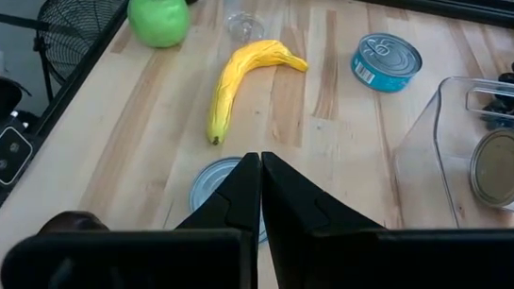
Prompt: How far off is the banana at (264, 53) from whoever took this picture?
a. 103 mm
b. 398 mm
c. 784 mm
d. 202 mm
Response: b

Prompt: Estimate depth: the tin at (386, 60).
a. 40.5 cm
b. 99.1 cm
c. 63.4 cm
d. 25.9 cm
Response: a

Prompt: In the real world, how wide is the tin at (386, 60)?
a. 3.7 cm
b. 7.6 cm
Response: b

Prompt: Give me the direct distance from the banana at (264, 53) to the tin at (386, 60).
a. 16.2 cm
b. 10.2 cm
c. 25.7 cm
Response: a

